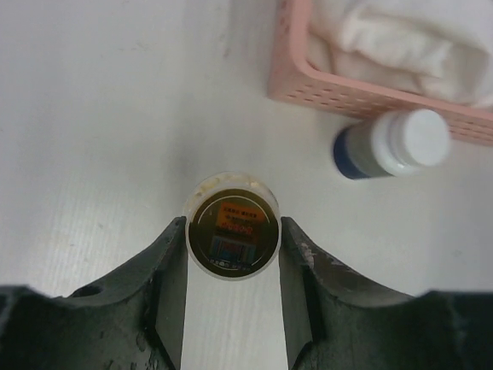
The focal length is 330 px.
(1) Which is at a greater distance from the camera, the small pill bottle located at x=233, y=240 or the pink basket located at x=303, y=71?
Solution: The pink basket is further.
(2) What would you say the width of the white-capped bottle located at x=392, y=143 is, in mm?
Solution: I'd say 47 mm.
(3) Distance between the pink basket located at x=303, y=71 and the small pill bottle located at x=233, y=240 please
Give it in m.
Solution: Approximately 0.128 m.
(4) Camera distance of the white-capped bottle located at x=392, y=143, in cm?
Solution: Roughly 22.9 cm from the viewpoint.
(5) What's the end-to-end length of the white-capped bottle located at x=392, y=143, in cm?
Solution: It's about 8.9 cm long.
